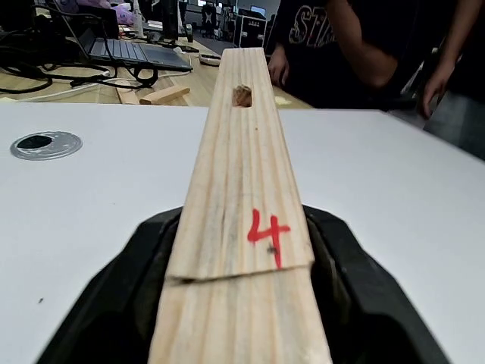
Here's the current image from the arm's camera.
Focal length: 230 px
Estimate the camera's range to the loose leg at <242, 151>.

9.5 centimeters

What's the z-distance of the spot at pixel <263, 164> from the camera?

8.9 centimeters

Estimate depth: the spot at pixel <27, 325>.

10.7 centimeters

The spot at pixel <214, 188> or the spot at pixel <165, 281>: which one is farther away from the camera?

The spot at pixel <214, 188>

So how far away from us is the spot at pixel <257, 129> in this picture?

10.5 centimeters

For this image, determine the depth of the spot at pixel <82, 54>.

52.5 centimeters

